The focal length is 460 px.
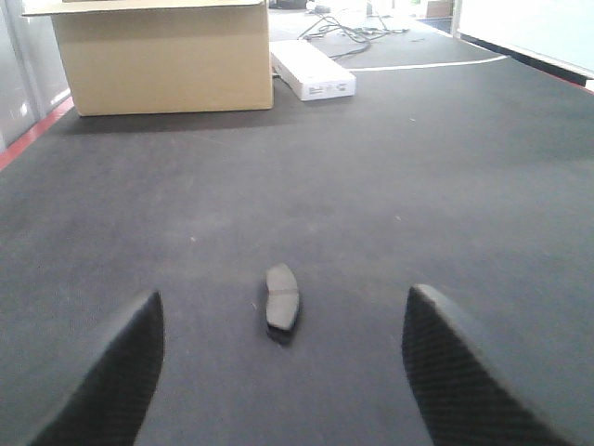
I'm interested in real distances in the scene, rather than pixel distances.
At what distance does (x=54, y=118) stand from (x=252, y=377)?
94.7 cm

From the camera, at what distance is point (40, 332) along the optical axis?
1.530ft

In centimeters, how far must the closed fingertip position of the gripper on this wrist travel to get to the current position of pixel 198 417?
30.0

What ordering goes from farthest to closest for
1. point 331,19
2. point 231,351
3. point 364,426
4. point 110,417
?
point 331,19, point 231,351, point 364,426, point 110,417

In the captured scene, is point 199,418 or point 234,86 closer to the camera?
point 199,418

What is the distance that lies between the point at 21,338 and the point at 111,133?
1.997ft

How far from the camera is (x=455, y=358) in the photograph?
92mm

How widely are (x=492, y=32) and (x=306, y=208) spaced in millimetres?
1323

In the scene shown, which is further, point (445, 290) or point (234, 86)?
point (234, 86)

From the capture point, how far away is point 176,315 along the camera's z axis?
0.478m

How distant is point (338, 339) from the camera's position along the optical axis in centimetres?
44.0

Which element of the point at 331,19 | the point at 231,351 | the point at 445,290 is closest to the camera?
the point at 231,351

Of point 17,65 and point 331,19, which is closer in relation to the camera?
point 17,65

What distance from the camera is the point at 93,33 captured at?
986 mm

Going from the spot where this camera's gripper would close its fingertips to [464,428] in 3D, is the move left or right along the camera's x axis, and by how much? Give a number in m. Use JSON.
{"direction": "right", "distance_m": 0.034}

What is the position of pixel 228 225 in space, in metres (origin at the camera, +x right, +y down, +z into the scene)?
(-0.079, 0.032, 0.631)

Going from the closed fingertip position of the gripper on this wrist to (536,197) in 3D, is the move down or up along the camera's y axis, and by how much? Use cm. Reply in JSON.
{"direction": "up", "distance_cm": 3.6}

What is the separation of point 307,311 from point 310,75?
0.826 metres

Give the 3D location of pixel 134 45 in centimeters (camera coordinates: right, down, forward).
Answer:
(-32.8, -33.9, 99.9)

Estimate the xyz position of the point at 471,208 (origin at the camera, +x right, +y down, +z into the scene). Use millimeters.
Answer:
(257, 9, 642)

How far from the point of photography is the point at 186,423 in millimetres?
370

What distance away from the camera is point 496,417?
7.7cm

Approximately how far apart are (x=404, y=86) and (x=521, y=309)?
85.8 centimetres

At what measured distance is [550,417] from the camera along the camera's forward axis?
0.215 feet

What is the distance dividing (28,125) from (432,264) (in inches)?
39.55

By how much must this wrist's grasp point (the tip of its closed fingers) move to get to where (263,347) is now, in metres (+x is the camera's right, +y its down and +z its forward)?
(-0.022, 0.108, 0.313)

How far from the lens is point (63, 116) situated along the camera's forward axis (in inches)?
43.39
